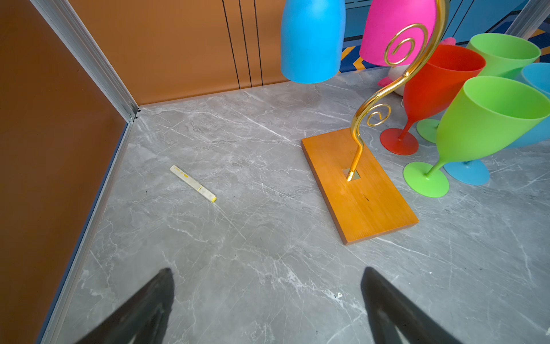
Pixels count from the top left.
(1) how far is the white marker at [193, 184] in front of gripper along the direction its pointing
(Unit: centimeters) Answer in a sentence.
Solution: In the gripper's forward direction, the gap from the tips to the white marker at [193, 184] measures 27 cm.
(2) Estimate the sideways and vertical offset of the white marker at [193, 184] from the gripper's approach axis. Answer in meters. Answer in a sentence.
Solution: In gripper coordinates, pointing the fingers straight at the white marker at [193, 184] calls for a shift of 0.15 m left and 0.11 m down.
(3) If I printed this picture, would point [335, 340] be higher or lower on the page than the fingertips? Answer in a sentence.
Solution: In the picture, point [335, 340] appears lower than the fingertips.
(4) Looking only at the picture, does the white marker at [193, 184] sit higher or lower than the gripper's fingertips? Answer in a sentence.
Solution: In the picture, the white marker at [193, 184] appears higher than the gripper's fingertips.
